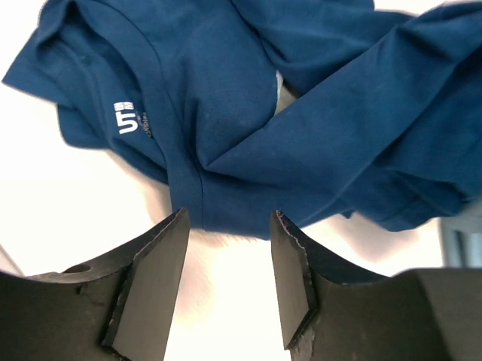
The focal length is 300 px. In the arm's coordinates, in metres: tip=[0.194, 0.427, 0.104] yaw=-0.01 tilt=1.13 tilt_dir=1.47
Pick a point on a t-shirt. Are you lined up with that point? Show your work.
T-shirt: pixel (166, 83)
Going straight down, the gripper lands at: (215, 228)
Error right in the image: about -0.039 m
Error up in the image: about 0.093 m
Image right, in the arm's axes = (cos(yaw), sin(yaw)) = (cos(-0.01), sin(-0.01)) = (1.000, -0.010)
Image up, in the arm's axes = (-sin(yaw), cos(yaw)) = (0.010, 1.000)
Move = error right * image right + error up * image up = -0.039 * (1.000, -0.010) + 0.093 * (0.010, 1.000) = (-0.038, 0.093) m
Target = tip + move = (0.194, 0.427) + (-0.038, 0.093) = (0.156, 0.520) m
Length of the move = sqrt((-0.038)^2 + 0.093^2) = 0.100 m
Lined up (within 0.02 m)? 0.100 >= 0.02, so no
